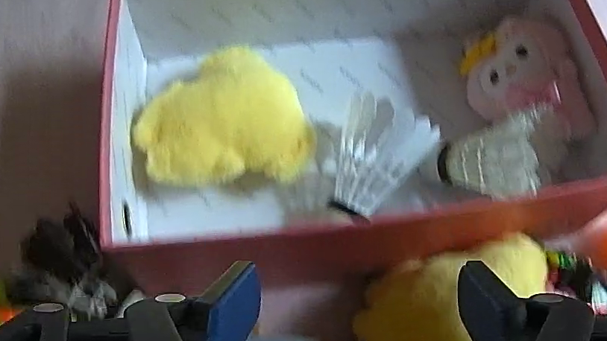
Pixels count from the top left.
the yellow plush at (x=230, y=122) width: 3.9 in
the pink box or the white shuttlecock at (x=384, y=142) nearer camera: The white shuttlecock
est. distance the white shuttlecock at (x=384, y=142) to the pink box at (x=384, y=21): 4.5 in
